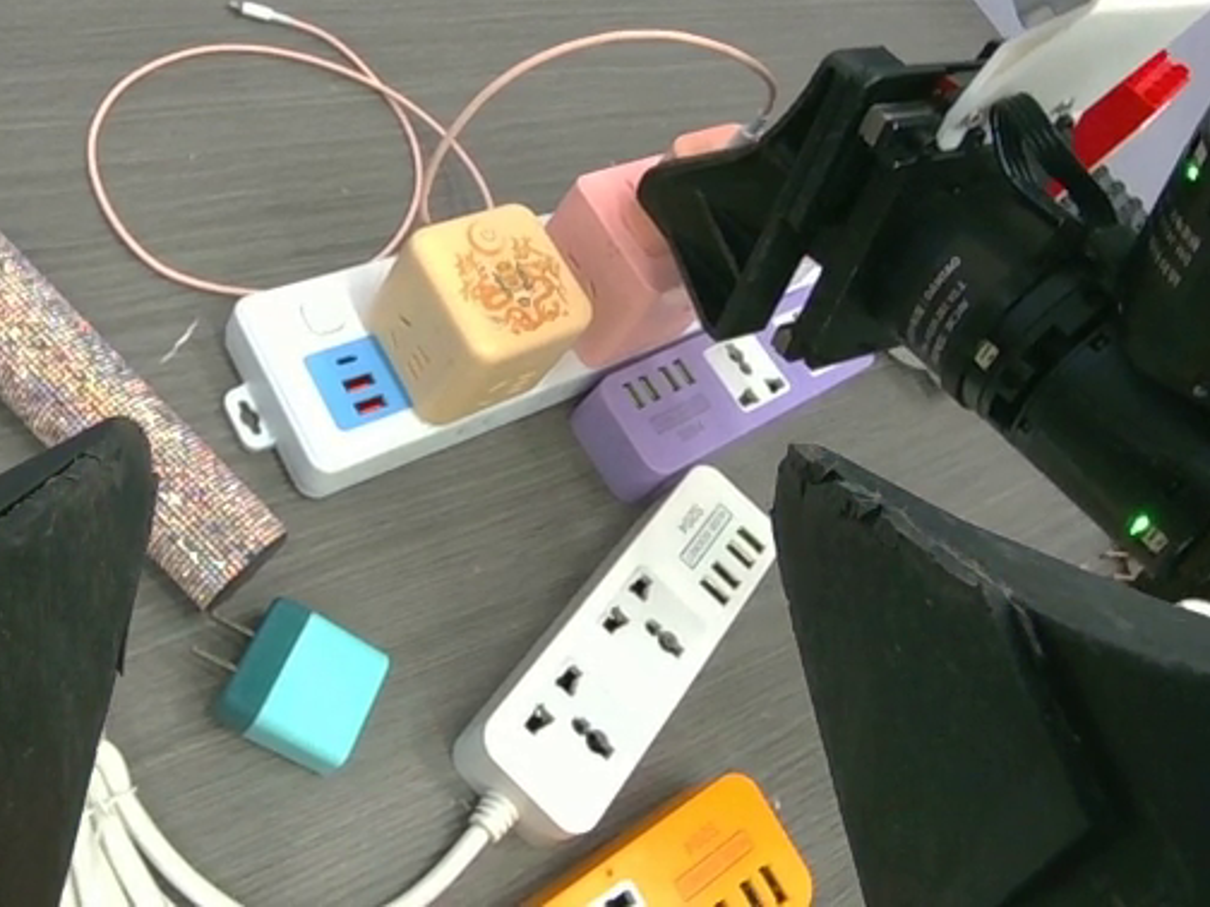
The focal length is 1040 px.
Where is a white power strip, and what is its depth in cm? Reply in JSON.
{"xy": [558, 737], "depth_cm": 34.7}
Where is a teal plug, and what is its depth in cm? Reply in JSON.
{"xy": [303, 685], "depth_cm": 33.1}
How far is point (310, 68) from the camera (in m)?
0.512
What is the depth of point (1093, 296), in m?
0.257
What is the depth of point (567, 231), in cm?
42.6
